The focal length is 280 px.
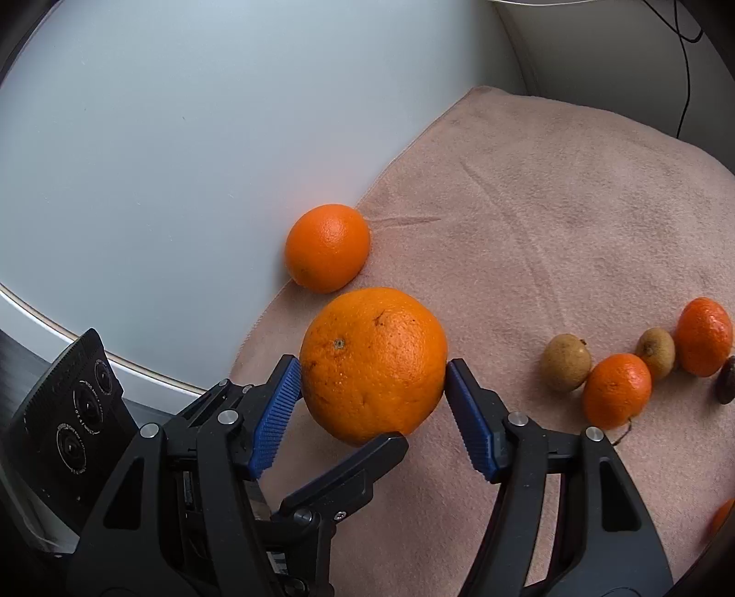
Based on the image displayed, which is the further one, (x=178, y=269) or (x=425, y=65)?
(x=425, y=65)

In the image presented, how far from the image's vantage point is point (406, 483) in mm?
132

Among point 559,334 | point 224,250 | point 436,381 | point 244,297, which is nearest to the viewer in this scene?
point 436,381

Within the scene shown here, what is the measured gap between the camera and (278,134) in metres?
0.191

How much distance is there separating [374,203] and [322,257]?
8.8 centimetres

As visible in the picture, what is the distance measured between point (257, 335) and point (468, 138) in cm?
28.0

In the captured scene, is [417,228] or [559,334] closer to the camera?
[559,334]

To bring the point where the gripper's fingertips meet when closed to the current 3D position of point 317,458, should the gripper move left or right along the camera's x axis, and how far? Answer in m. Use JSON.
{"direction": "left", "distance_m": 0.037}

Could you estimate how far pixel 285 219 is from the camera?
0.233 metres

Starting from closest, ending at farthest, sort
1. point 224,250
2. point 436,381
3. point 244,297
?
point 436,381, point 224,250, point 244,297

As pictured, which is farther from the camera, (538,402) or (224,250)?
(224,250)

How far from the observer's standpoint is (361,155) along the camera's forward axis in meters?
0.243

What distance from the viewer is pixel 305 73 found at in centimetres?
17.4

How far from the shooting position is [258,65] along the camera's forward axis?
15.0cm

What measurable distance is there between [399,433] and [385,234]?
0.561 ft

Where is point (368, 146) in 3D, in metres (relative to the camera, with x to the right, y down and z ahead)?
(-0.001, -0.135, 0.243)

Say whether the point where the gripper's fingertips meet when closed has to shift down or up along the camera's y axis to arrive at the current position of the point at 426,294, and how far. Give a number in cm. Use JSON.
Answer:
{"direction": "up", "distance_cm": 3.4}

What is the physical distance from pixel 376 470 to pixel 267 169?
0.215 meters

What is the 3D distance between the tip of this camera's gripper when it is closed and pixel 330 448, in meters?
0.084

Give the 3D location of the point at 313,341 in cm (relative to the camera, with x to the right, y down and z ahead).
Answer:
(-2.4, 2.2, 11.9)

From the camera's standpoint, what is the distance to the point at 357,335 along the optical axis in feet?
0.357

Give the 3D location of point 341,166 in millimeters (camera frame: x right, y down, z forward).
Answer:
(-25, -112, 238)

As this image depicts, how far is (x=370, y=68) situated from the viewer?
7.86 inches

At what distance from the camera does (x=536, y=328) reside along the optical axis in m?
0.136

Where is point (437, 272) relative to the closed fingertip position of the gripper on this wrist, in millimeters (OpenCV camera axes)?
(46, -49, 61)

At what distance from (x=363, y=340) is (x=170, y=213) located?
17.8 cm

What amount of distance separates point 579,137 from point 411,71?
17.4cm
